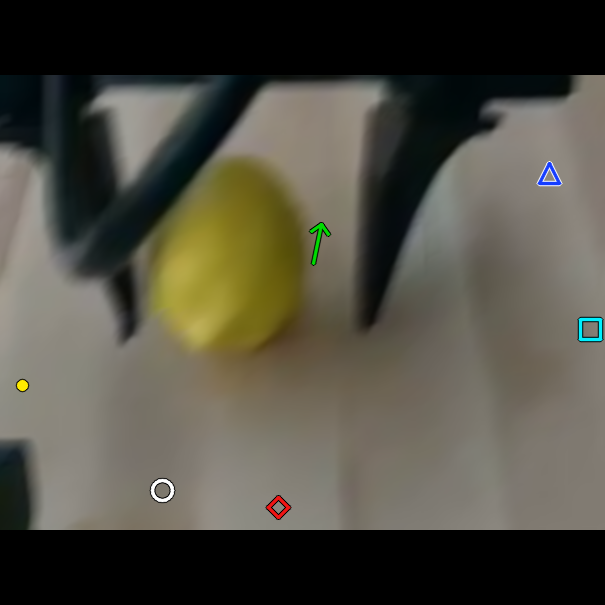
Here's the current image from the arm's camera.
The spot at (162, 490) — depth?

0.29 meters

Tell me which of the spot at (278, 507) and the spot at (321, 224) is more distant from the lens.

the spot at (321, 224)

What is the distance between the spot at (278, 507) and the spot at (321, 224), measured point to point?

0.13 meters

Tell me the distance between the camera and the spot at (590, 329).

0.30 meters

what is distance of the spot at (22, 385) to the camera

0.33 meters

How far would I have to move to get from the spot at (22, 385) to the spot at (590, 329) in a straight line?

0.21 meters

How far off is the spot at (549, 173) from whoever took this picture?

0.35 meters

